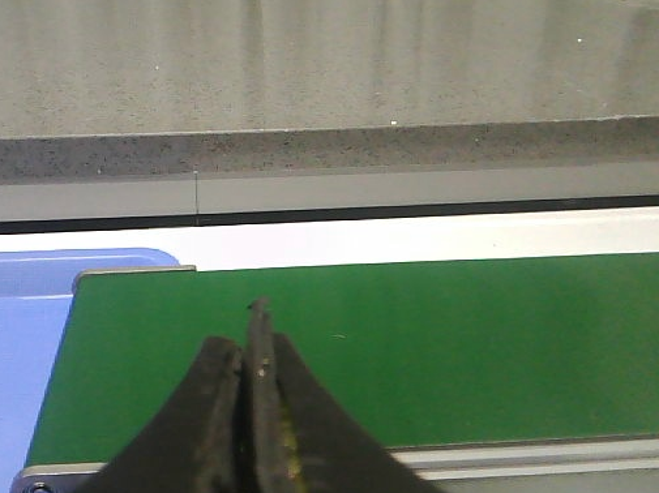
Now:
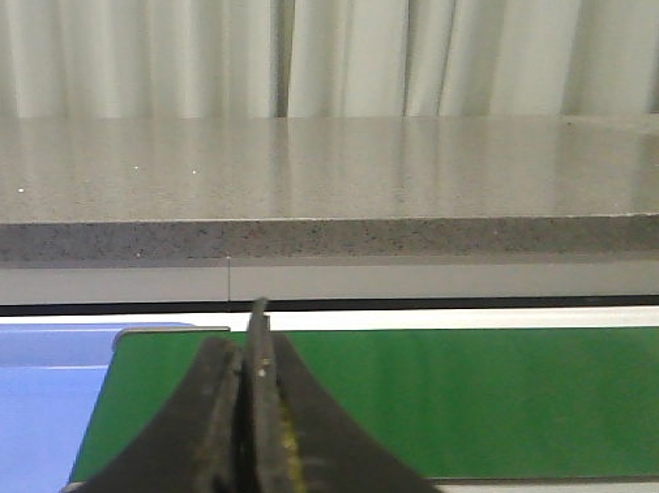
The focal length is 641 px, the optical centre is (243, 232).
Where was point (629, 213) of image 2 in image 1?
[617, 115]
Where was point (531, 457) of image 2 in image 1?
[498, 414]
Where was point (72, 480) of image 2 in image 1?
[29, 457]
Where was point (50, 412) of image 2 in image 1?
[12, 350]
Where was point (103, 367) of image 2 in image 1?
[63, 299]
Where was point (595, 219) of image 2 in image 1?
[581, 123]
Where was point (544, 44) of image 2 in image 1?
out of view
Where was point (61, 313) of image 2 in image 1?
[21, 231]
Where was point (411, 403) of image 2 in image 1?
[380, 353]
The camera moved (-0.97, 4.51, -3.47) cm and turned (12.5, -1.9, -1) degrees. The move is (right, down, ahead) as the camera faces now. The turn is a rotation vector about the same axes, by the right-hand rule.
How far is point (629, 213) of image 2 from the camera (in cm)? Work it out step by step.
Same point in image 1: (617, 115)
Lens distortion: small
With the camera's turn undone = (617, 115) rotated by (-12.5, 1.9, 1) degrees = (641, 262)
Parallax in y = 262 − 213 = 49 px
Pixels from centre = 262 − 232 = 30 px
Depth = (focal length × move down − pixels from centre × move ahead) / parallax = (641 × 4.51 − 30 × (-3.47)) / 49 = (2890.91 − (-104.1)) / 49 = 2995.01 / 49 = 61.1 cm
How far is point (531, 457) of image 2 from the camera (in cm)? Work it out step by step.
Same point in image 1: (498, 414)
Lens distortion: small
With the camera's turn undone = (498, 414) rotated by (-12.5, 1.9, 1) degrees = (544, 587)
Parallax in y = 587 − 457 = 130 px
Pixels from centre = 587 − 232 = 355 px
Depth = (focal length × move down − pixels from centre × move ahead) / parallax = (641 × 4.51 − 355 × (-3.47)) / 130 = (2890.91 − (-1231.85)) / 130 = 4122.76 / 130 = 31.7 cm
